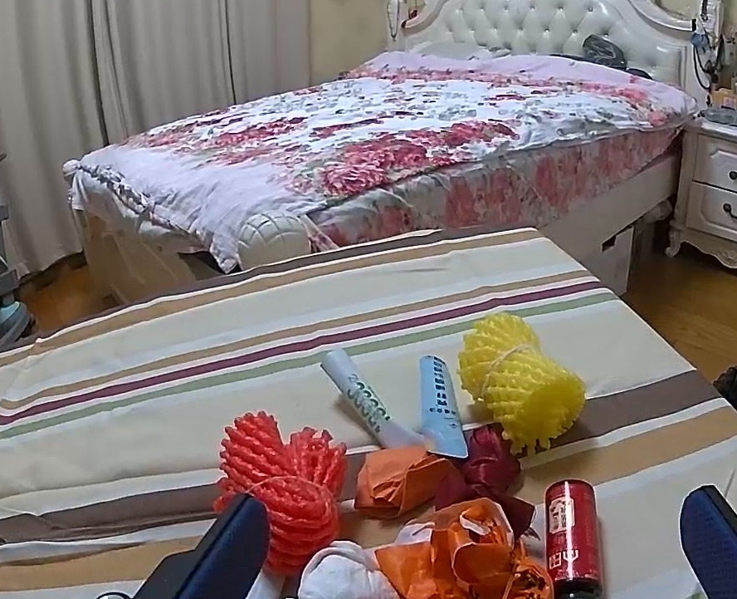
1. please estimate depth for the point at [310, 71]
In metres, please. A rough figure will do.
3.21 m
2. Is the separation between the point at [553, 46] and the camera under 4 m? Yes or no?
yes
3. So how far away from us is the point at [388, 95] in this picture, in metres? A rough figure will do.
1.63 m
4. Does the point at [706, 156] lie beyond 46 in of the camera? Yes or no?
yes
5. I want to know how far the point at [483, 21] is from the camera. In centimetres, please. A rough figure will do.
233 cm
